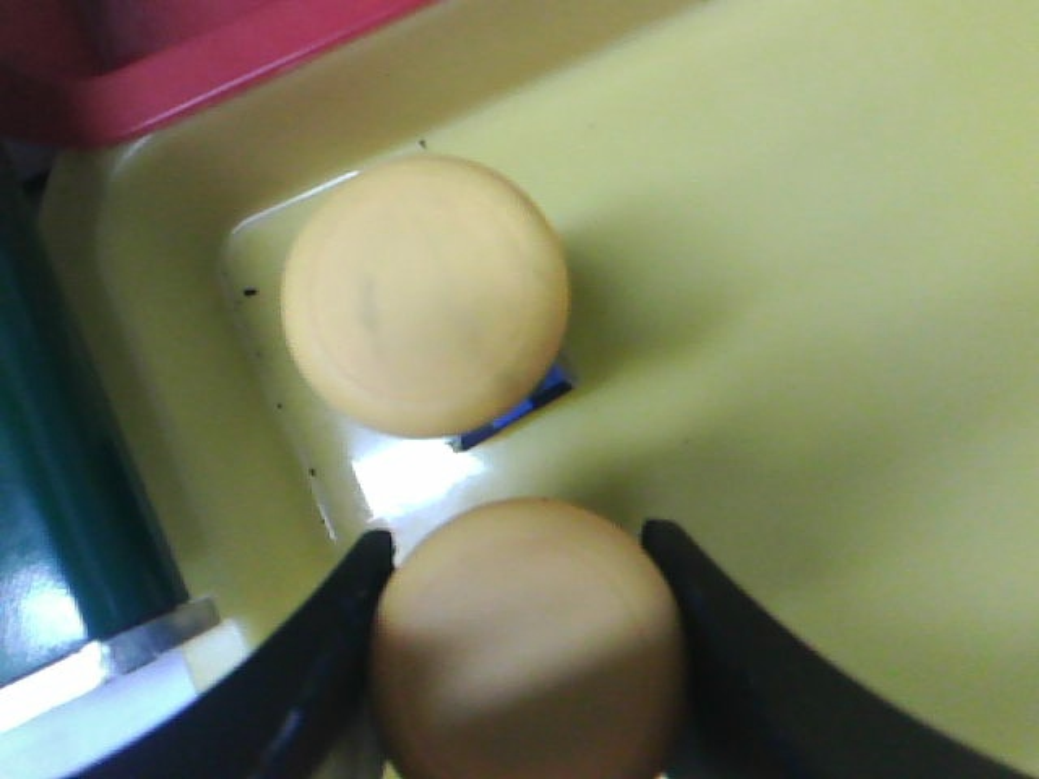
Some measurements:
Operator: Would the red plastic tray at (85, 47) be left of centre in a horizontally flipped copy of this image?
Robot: no
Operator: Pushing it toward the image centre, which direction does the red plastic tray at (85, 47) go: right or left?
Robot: right
